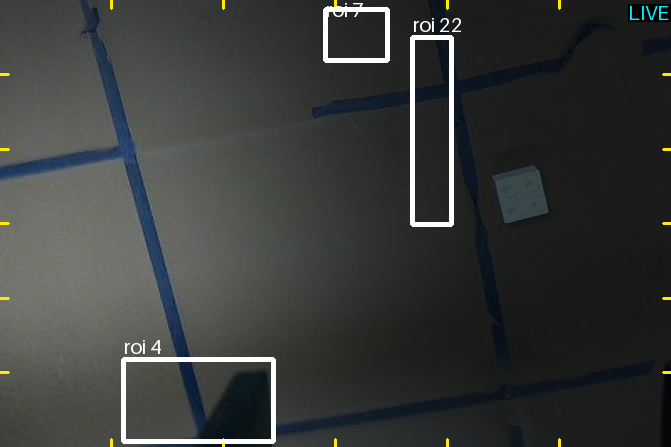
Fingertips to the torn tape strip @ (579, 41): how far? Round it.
34 centimetres.

